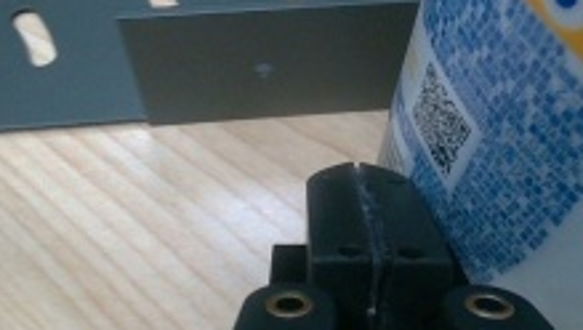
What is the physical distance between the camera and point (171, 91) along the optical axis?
0.15m

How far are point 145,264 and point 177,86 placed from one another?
0.150 ft

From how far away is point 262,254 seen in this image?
14.3 cm

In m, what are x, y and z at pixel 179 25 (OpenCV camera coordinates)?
(-0.025, -0.031, 0.132)

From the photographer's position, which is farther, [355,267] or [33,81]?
[33,81]

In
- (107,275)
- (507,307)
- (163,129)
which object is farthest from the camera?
(163,129)

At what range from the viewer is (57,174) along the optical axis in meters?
0.15

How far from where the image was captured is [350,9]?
13.3 cm

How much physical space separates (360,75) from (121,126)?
2.66 inches

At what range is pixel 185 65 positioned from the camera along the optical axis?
14.3cm

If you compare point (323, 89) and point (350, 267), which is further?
point (323, 89)

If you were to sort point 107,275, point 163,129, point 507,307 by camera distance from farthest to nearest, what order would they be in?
1. point 163,129
2. point 107,275
3. point 507,307

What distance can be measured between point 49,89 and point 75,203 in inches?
1.50

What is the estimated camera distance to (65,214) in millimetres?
148

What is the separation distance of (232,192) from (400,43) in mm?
57

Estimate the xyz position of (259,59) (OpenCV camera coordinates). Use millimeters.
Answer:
(-8, -26, 144)

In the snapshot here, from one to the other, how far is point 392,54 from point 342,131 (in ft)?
0.09

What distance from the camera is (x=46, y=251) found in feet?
0.47

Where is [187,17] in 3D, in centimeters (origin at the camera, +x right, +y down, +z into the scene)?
(-2.3, -3.3, 13.0)

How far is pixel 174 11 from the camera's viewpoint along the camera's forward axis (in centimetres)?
13.0

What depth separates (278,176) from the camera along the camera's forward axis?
0.16 metres

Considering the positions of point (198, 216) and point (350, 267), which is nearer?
point (350, 267)

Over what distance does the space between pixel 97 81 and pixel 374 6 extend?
8.4 cm
